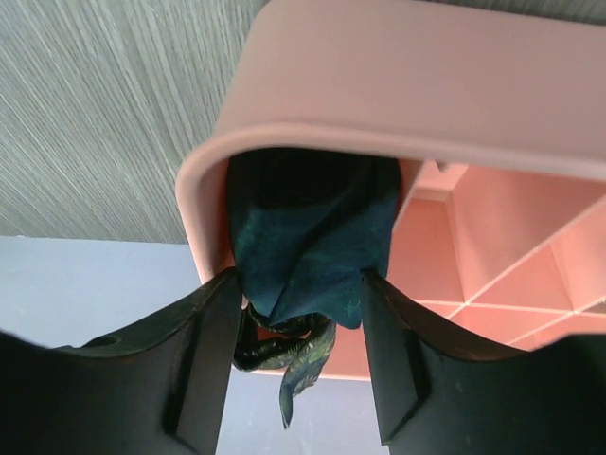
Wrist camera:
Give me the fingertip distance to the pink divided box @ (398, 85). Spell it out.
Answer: Eighty-seven millimetres
